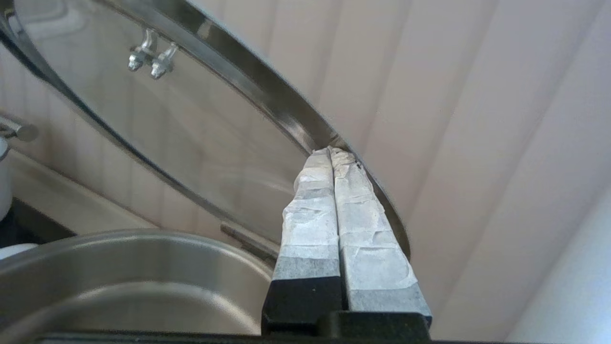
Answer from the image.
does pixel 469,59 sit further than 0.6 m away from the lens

Nope

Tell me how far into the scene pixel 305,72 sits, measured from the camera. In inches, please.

14.7 in

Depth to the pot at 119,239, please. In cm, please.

33.8 cm

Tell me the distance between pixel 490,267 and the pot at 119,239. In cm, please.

42.1 cm

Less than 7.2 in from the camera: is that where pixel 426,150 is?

Nope

